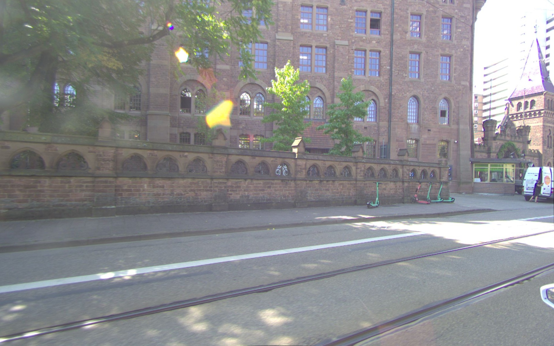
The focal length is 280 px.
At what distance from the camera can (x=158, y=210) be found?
9.09 m

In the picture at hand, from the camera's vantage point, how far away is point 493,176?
93.2 ft

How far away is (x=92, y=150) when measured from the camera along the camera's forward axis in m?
8.20

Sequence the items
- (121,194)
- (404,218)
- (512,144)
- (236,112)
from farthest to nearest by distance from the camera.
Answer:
1. (512,144)
2. (236,112)
3. (404,218)
4. (121,194)

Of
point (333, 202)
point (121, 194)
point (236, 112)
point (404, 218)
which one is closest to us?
point (121, 194)

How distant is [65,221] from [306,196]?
27.2ft

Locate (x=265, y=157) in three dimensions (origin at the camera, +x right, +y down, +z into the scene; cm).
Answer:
(-53, -67, 1121)

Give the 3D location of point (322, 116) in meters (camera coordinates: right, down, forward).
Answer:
(3.80, -4.95, 25.11)

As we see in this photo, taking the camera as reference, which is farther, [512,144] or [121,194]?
[512,144]

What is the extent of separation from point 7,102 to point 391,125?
25.0 m

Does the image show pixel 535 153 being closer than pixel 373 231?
No

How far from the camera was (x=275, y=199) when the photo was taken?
11412mm

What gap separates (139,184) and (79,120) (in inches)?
251

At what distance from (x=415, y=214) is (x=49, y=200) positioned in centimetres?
1273

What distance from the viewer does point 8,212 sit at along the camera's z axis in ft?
23.9

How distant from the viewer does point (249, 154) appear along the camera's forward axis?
10.8 m

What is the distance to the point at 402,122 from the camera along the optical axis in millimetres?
25632

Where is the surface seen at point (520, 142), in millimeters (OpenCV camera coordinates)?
(29256, -3792, 34467)

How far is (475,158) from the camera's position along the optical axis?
25.8m

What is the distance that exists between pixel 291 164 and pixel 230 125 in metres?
13.4

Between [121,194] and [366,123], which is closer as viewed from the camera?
[121,194]

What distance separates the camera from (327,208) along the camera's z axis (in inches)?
458

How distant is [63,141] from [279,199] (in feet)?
23.7
